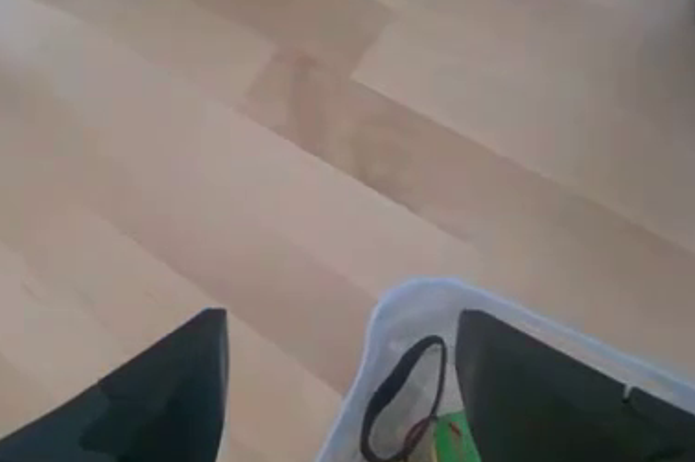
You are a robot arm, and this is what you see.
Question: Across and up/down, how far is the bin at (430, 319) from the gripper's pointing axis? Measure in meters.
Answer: Right: 0.056 meters, then down: 0.072 meters

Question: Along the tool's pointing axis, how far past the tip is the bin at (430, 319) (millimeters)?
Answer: 149 millimeters

